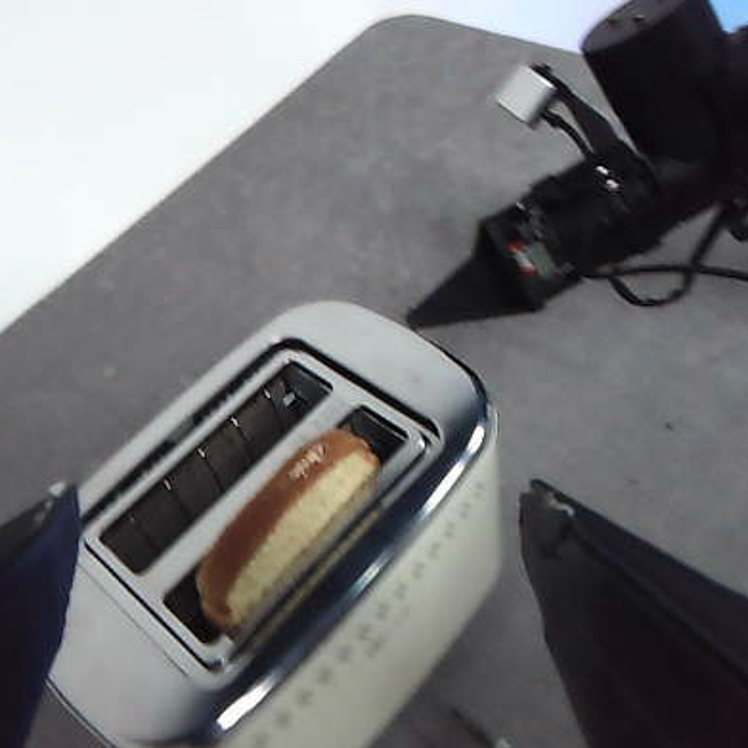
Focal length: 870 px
(1) how big is the bread at [287, 528] lengthwise
Give it in cm. Tell me briefly.
Solution: Tip to tip, the bread at [287, 528] measures about 10.7 cm.
(2) Where along the depth axis is the bread at [287, 528], counting from the camera? Give it in cm. Answer in a sentence.
Solution: The photo places the bread at [287, 528] at a depth of 37.7 cm.
